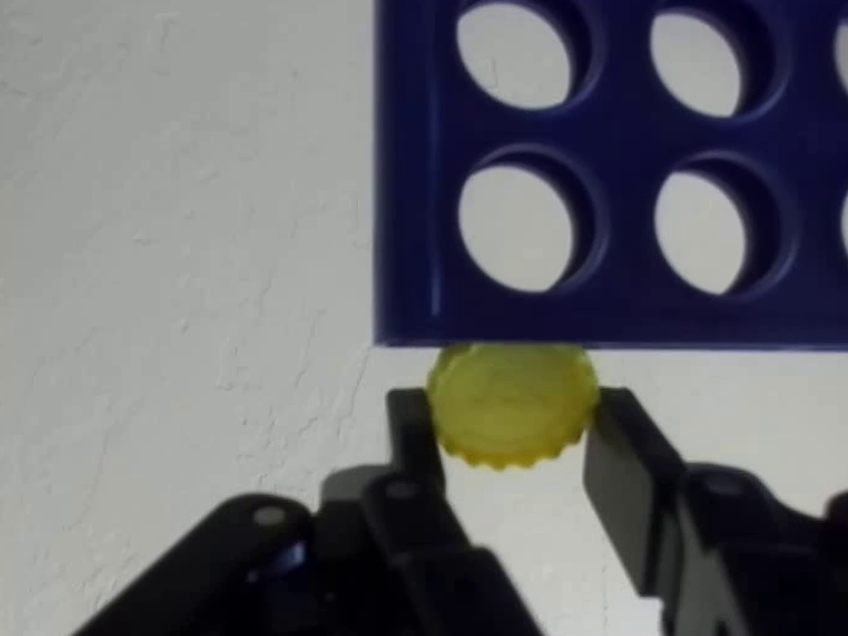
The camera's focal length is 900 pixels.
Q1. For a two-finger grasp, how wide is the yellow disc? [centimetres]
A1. 3.0 cm

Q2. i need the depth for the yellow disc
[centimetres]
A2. 15.9 cm

